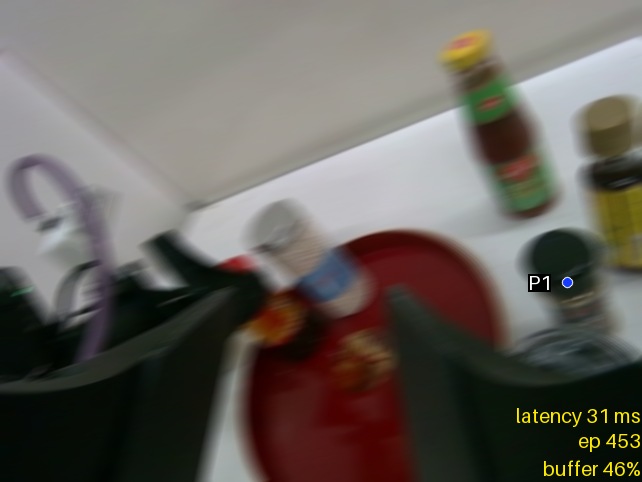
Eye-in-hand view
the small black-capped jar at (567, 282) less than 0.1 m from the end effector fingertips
no
